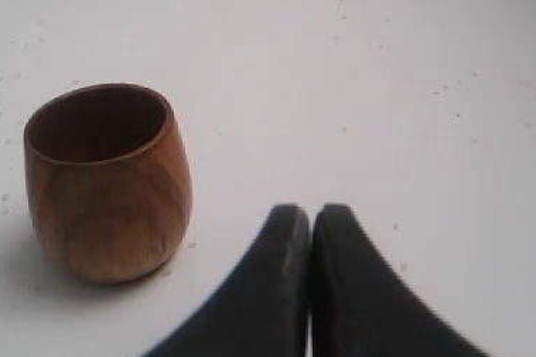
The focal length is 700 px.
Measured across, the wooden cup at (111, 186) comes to 7.5 centimeters.
